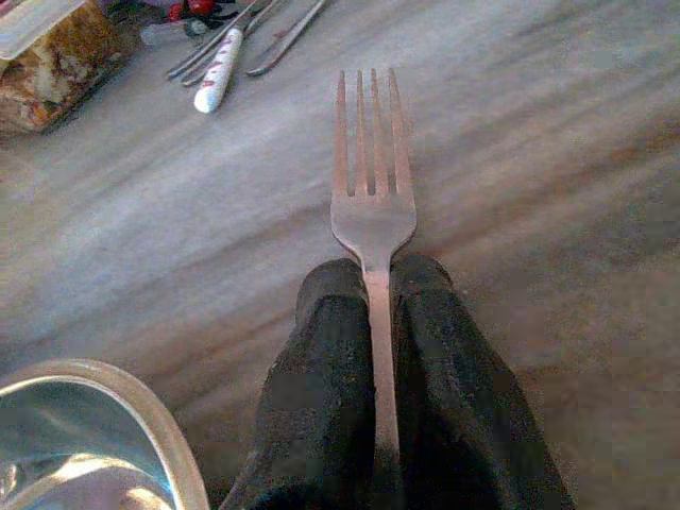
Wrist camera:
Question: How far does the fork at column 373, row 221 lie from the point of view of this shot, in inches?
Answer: 4.7 inches or so.

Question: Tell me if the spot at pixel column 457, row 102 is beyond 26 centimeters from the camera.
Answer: Nope.

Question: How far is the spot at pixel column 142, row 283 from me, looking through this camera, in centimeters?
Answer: 15.5 centimeters, roughly.

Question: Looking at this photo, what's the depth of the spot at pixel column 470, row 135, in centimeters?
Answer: The depth is 13.0 centimeters.

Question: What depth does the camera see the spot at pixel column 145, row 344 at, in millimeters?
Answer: I'd estimate 136 millimeters.

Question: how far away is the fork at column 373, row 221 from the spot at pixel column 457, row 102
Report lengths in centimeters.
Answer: Just about 5.6 centimeters.

